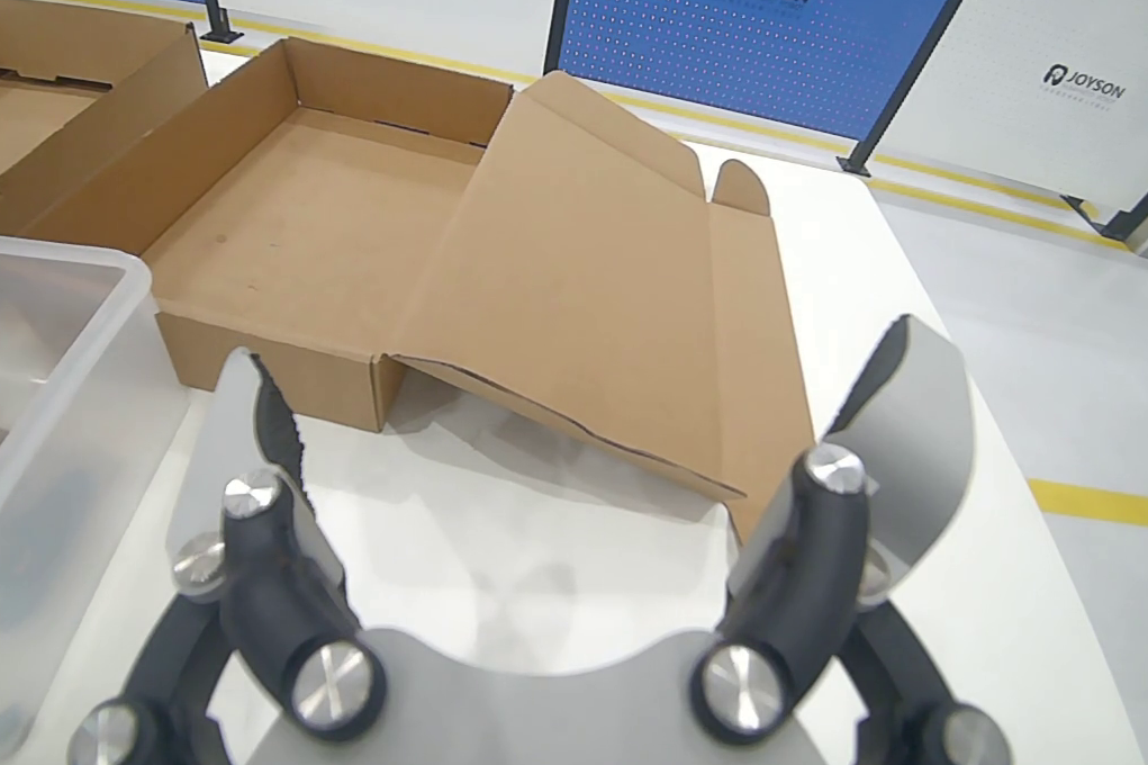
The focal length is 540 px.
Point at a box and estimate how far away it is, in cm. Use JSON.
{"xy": [327, 217], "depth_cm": 41.3}
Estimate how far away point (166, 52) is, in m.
0.425
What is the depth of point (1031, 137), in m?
2.288
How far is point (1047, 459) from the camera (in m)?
1.407
